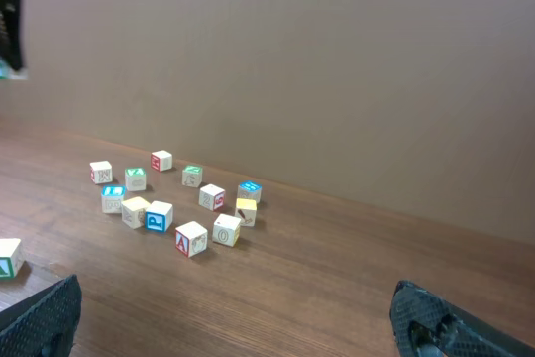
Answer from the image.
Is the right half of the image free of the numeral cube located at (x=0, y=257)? Yes.
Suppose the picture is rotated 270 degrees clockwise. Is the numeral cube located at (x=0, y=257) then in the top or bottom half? Bottom.
